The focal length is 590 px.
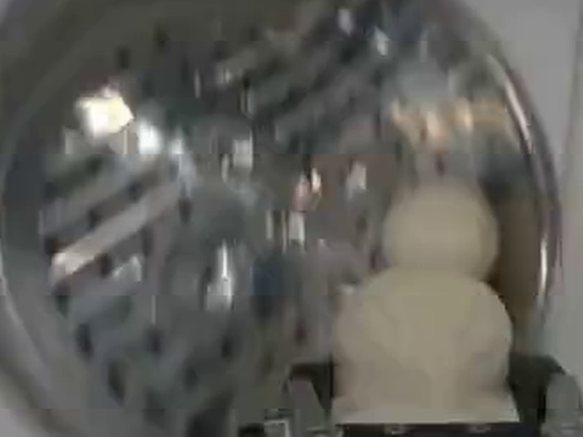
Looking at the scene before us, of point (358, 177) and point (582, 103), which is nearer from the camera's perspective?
point (358, 177)

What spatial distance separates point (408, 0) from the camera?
1.118 ft

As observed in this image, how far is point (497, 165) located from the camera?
34.7 centimetres

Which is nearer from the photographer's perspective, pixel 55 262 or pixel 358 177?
pixel 55 262

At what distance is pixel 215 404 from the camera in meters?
0.312

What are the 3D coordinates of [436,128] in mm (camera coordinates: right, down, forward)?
(93, -58, 367)

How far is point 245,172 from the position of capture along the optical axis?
0.347m

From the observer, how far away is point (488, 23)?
0.611 meters

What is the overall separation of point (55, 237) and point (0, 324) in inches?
2.09

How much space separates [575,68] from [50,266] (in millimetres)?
568

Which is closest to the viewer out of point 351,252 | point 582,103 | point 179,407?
point 179,407

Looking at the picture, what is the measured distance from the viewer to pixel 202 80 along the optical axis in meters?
0.354

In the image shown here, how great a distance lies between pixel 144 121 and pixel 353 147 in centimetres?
12.1

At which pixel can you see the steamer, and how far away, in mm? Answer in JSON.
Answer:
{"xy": [146, 216], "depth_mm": 329}

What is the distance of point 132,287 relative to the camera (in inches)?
12.51

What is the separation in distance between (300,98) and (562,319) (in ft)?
1.142

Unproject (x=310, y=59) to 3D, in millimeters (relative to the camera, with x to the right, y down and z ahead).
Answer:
(13, -98, 370)

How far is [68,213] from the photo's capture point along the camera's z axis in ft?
1.049
